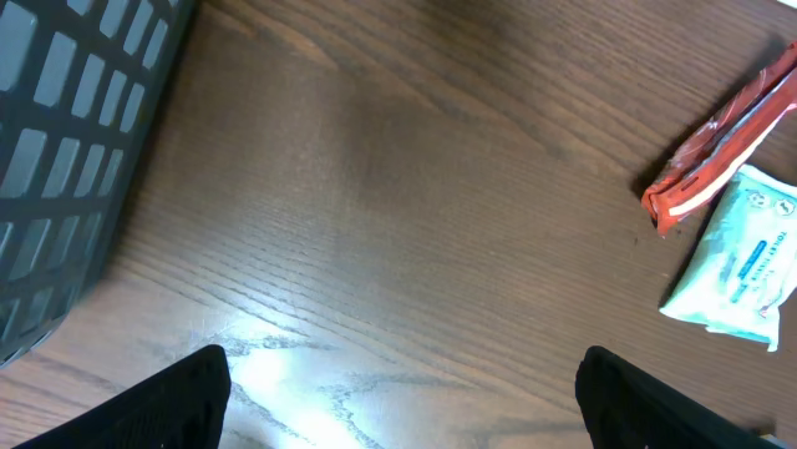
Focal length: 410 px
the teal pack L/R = right
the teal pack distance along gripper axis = 17.0 cm
